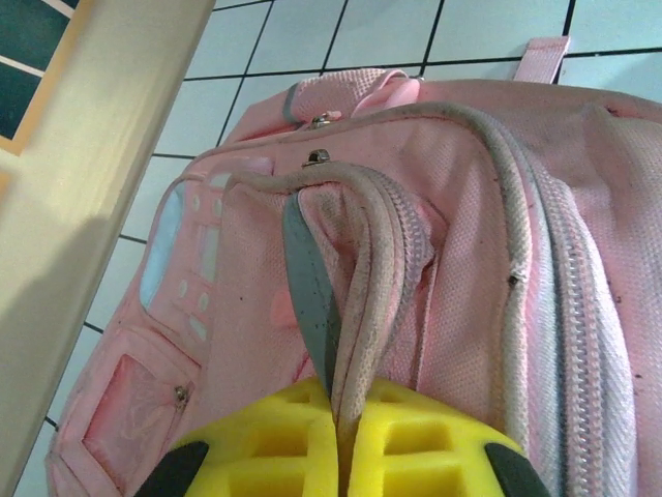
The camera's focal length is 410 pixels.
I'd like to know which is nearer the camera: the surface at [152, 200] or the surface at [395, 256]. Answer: The surface at [395, 256].
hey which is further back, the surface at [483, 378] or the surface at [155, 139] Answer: The surface at [155, 139].
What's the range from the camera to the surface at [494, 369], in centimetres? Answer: 7.8cm.
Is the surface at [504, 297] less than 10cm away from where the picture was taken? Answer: Yes.
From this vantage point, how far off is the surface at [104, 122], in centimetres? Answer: 45.3cm.
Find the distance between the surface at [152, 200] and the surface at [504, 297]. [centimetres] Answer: 43.0cm.
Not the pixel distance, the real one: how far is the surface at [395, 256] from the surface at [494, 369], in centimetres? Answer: 2.9cm.
